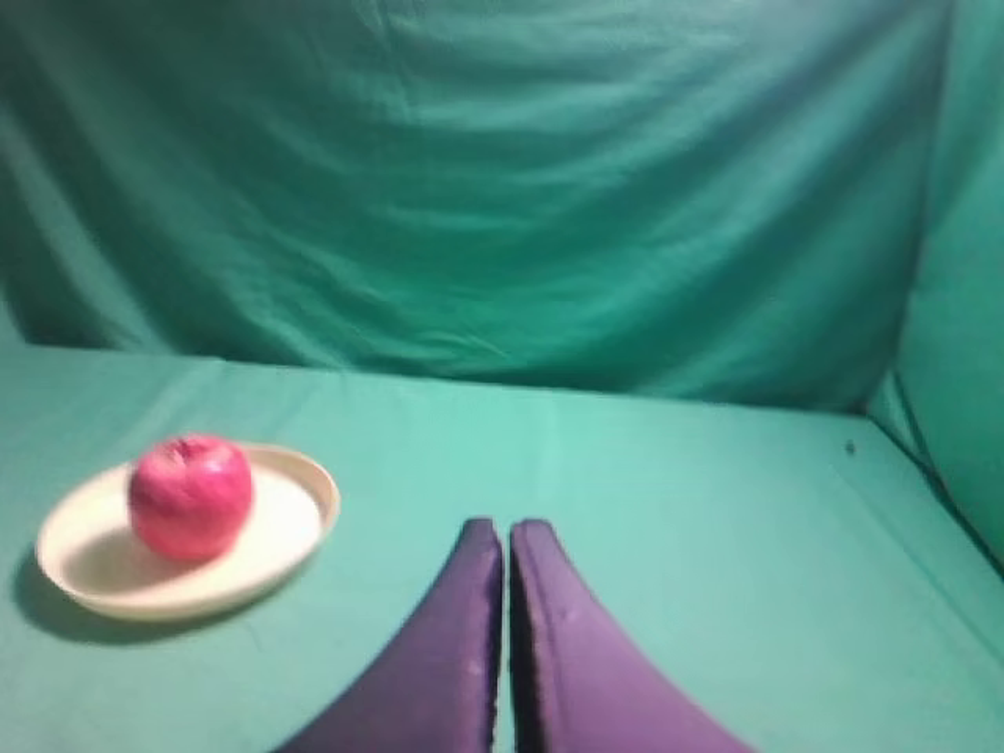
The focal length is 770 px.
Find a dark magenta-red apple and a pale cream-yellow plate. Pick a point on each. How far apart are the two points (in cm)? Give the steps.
Dark magenta-red apple: at (190, 496), depth ≈ 48.2 cm
Pale cream-yellow plate: at (94, 570), depth ≈ 49.5 cm
Difference in the image plane ≈ 8.2 cm
Depth difference = 49.5 - 48.2 = 1.3 cm
Straight-line distance = √(difference in the image plane² + depth difference²) = √(8.2² + 1.3²) = 8.3 cm
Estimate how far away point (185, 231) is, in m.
0.793
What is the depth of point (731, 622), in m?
0.470
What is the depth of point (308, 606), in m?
0.474
